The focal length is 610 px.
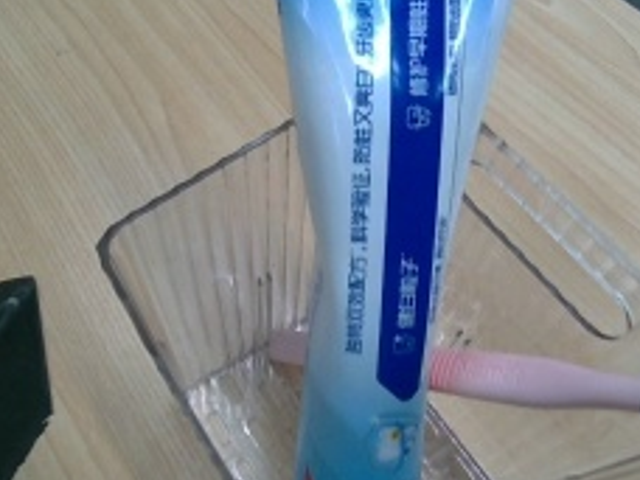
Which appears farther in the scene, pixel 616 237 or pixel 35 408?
pixel 616 237

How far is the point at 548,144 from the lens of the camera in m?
0.304

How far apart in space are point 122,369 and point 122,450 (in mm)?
30

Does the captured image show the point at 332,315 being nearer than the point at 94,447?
Yes

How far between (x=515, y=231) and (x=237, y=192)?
7.0 cm

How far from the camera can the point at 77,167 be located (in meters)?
0.272

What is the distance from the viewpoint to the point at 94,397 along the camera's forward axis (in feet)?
0.714

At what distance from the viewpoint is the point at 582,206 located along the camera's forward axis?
286mm

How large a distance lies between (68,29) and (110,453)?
0.737 feet

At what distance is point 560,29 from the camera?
0.351m

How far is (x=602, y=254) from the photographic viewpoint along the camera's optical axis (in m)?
0.137

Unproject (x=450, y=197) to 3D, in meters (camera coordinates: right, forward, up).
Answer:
(0.027, 0.128, 0.009)

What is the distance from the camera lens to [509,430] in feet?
0.732

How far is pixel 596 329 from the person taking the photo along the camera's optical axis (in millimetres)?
145

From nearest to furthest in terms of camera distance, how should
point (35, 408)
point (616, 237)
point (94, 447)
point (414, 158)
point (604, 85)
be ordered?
point (35, 408) → point (414, 158) → point (94, 447) → point (616, 237) → point (604, 85)

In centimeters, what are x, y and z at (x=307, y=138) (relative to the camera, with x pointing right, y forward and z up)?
(-0.3, 13.1, 2.1)

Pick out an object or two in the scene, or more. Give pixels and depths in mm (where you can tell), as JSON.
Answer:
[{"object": "blue-and-white toothpaste tube", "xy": [385, 245], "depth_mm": 128}, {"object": "pink toothbrush", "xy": [523, 383], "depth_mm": 146}, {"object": "clear plastic container", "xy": [178, 293]}]

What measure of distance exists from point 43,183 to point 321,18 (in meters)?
0.193
